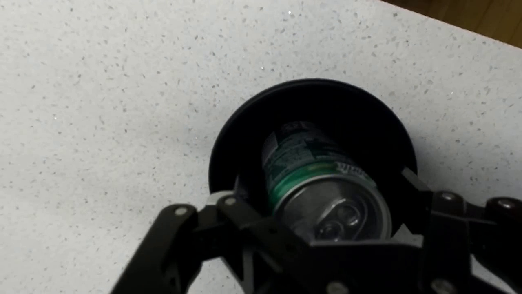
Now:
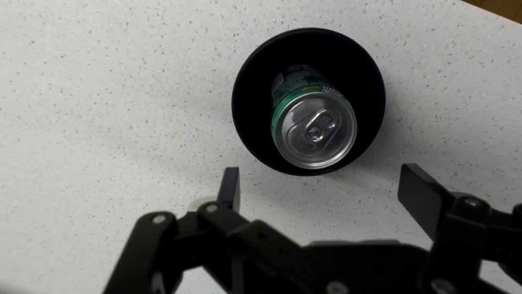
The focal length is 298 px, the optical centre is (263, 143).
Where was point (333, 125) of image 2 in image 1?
[356, 220]
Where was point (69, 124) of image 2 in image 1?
[7, 199]
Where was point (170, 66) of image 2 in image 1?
[134, 125]
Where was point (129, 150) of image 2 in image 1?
[84, 229]
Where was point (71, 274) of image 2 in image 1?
out of view
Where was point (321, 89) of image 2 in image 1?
[335, 168]
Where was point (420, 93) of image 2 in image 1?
[449, 150]
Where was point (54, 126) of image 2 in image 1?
out of view
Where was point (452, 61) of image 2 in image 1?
[486, 111]
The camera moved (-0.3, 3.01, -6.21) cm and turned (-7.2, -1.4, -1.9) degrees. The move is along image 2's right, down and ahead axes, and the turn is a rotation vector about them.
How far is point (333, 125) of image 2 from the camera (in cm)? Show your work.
In image 1: (356, 220)
Lens distortion: small
With the camera's turn undone = (356, 220) rotated by (7.2, 1.4, 1.9) degrees = (360, 185)
Disparity in y = 185 - 125 = 60 px
Pixels from centre = 185 - 143 = 42 px
Depth = (focal length * move down - pixels from centre * move ahead) / disparity = (298 * 3.01 - 42 * (-6.21)) / 60 = (896.98 - (-260.82)) / 60 = 1157.8 / 60 = 19.3 cm
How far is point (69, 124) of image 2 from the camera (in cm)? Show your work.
In image 1: (7, 199)
Lens distortion: small
With the camera's turn undone = (7, 199) rotated by (7.2, 1.4, 1.9) degrees = (22, 152)
Disparity in x = 22 - 69 = -47 px
Pixels from centre = 22 - 263 = -241 px
Depth = (focal length * move right - pixels from centre * move ahead) / disparity = (298 * (-0.3) - (-241) * (-6.21)) / (-47) = (-89.4 - 1496.61) / (-47) = -1586.01 / (-47) = 33.7 cm
